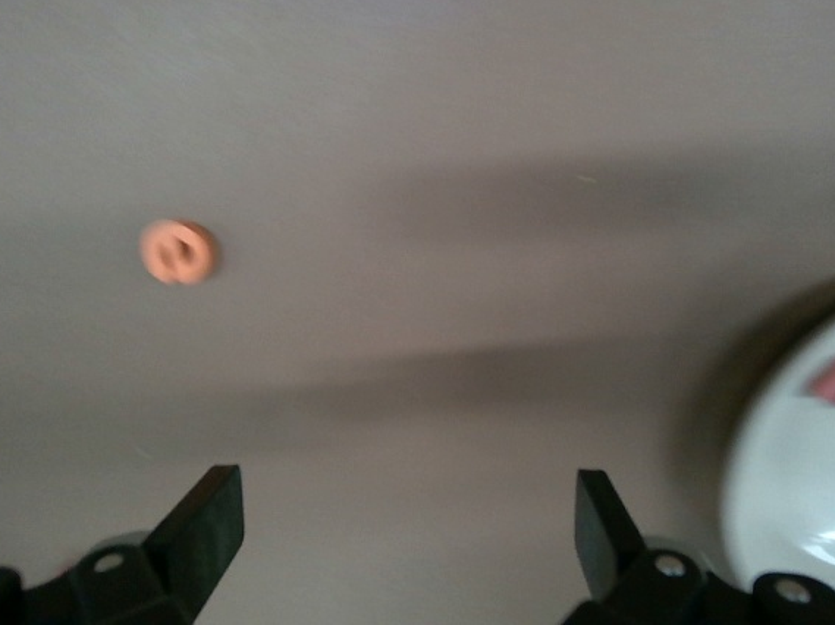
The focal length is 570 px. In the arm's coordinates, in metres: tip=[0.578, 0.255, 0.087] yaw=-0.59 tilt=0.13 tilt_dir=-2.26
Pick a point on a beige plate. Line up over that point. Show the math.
Beige plate: pixel (800, 539)
Spot straight below the gripper: (427, 358)
Error right in the image ≈ 0.179 m
Error up in the image ≈ -0.096 m
Image right, in the arm's axes = (cos(yaw), sin(yaw)) = (cos(-0.59), sin(-0.59)) = (0.831, -0.556)
Image up, in the arm's axes = (-sin(yaw), cos(yaw)) = (0.556, 0.831)
Move = error right * image right + error up * image up = 0.179 * (0.831, -0.556) + (-0.096) * (0.556, 0.831) = (0.095, -0.179) m
Target = tip + move = (0.578, 0.255) + (0.095, -0.179) = (0.673, 0.076) m
Distance to move = sqrt(0.095^2 + (-0.179)^2) = 0.203 m
Lined up to begin with (within 0.02 m)? 0.203 >= 0.02, so no
